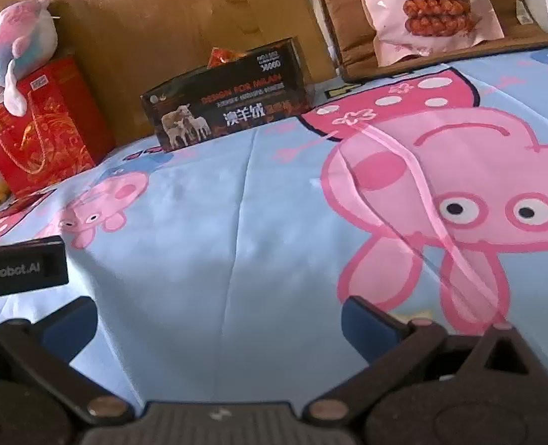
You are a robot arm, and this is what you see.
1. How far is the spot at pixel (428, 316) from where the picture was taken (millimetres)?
151 millimetres
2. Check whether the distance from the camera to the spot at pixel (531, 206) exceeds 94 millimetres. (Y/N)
Y
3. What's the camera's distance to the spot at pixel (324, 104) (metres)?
0.423 metres
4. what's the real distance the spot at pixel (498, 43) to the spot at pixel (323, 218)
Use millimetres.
412 millimetres
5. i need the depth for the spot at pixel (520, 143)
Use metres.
0.222 metres
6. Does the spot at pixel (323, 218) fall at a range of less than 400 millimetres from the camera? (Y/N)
Y
